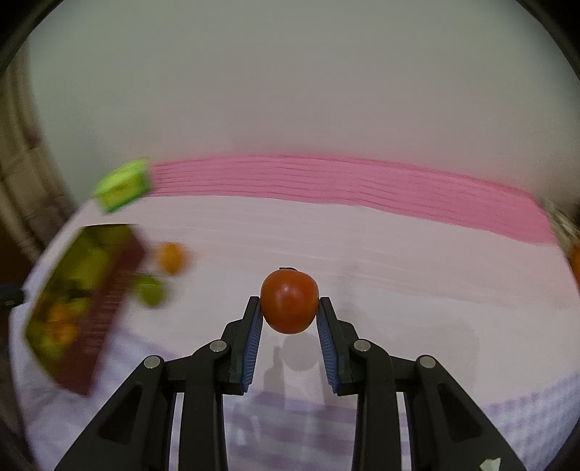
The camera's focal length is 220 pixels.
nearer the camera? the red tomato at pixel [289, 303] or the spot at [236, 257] the red tomato at pixel [289, 303]
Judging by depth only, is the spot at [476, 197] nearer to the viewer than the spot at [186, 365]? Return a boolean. false
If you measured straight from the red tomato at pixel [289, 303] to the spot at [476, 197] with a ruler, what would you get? ~0.403 m
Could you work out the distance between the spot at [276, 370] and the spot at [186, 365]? ~0.116 m
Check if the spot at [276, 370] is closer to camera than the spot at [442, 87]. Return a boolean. true
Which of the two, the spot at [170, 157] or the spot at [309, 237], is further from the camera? the spot at [170, 157]
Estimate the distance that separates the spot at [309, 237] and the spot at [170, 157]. ~0.450 m
